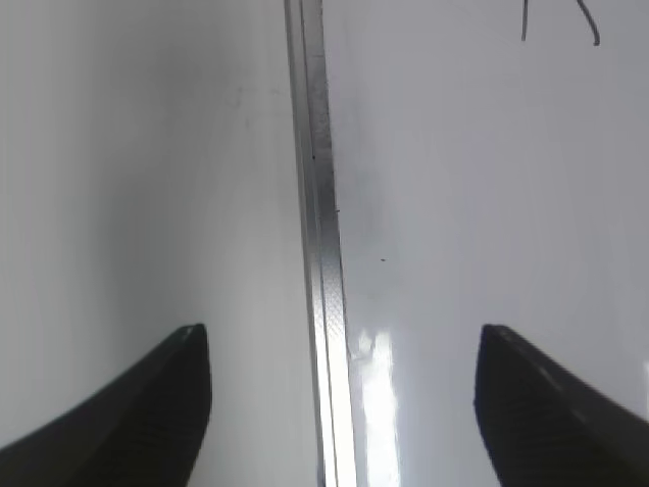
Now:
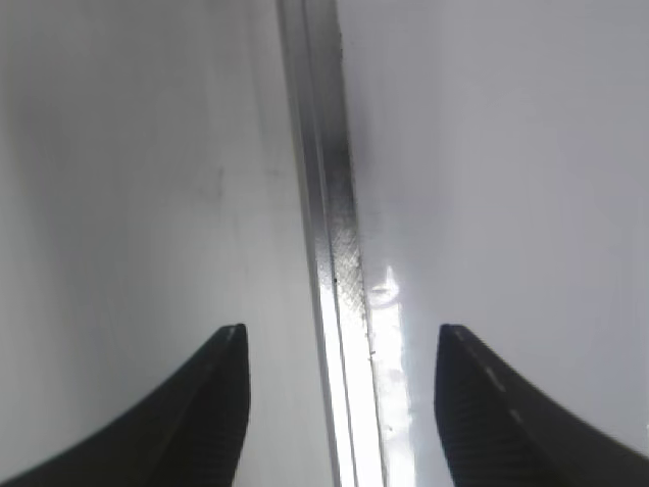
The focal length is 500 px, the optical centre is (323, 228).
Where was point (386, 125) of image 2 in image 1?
[346, 58]
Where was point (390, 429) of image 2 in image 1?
[347, 268]
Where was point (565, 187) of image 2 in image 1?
[463, 103]
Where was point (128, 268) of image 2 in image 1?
[174, 146]
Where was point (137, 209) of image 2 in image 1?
[183, 108]
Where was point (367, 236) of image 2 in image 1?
[334, 130]
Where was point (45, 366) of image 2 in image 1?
[111, 212]
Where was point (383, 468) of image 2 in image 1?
[342, 298]
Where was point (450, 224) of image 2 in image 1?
[388, 124]
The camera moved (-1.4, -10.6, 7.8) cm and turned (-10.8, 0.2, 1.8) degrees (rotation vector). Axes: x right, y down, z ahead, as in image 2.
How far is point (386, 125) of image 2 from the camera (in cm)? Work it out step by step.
Match in image 1: (346, 58)
Lens distortion: small
Without the rotation = (346, 58) rotated by (10.8, -0.2, -1.8) degrees = (339, -56)
Shift in y = -56 - 125 = -181 px
Pixels from centre = -56 - 228 = -284 px
Depth = (focal length × move down - pixels from centre × move ahead) / shift = (500 × (-10.6) - (-284) × 7.8) / (-181) = (-5300 - (-2215.2)) / (-181) = -3084.8 / (-181) = 17.0 cm
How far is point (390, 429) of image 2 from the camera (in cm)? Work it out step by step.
Match in image 1: (347, 268)
Lens distortion: small
Without the rotation = (347, 268) rotated by (10.8, -0.2, -1.8) degrees = (345, 173)
Shift in y = 173 - 429 = -256 px
Pixels from centre = 173 - 228 = -55 px
Depth = (focal length × move down - pixels from centre × move ahead) / shift = (500 × (-10.6) - (-55) × 7.8) / (-256) = (-5300 - (-429)) / (-256) = -4871 / (-256) = 19.0 cm
